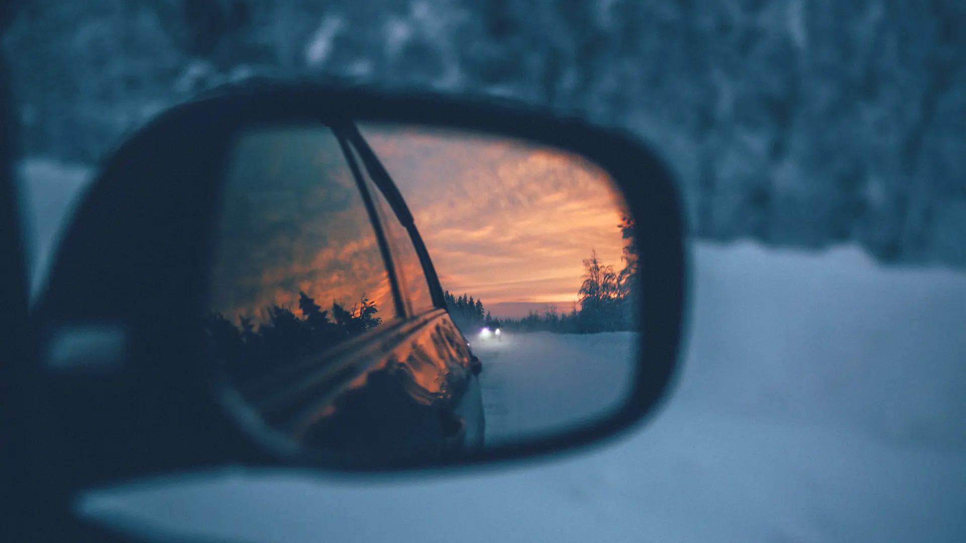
**Question:** What does the mirror housing @ [168, 259] measure lengthwise in millimeters? Tell me briefly.
**Answer:** Estimated 240 millimetres.

**Question:** From the camera, how far is the mirror housing @ [168, 259] in millimeters? Tell me briefly.
**Answer:** Estimated at 236 millimetres.

